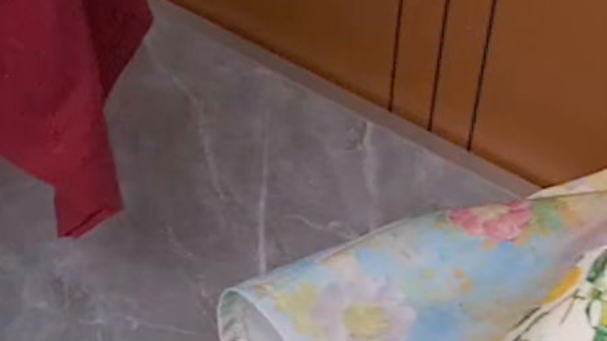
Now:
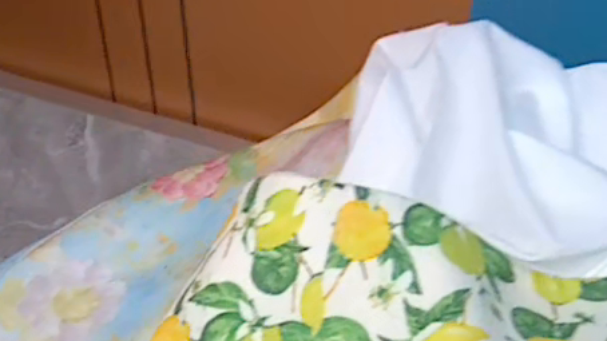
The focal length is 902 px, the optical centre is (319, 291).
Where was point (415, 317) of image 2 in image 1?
out of view
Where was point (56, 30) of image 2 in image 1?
[350, 29]
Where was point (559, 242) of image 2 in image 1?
out of view
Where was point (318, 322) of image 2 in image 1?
out of view
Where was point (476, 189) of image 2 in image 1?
out of view
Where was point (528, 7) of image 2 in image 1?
out of view
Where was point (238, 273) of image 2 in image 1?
out of view
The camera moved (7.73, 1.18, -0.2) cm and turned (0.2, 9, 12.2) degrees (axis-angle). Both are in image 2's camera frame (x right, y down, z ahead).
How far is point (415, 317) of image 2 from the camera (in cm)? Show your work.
In image 1: out of view, so can't triangulate
Estimated depth ≈ 33.1 cm
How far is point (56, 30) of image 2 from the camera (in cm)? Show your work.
In image 1: (350, 29)
Lens distortion: small, but non-square pixels can throw off triangulation
Estimated depth ≈ 69.5 cm
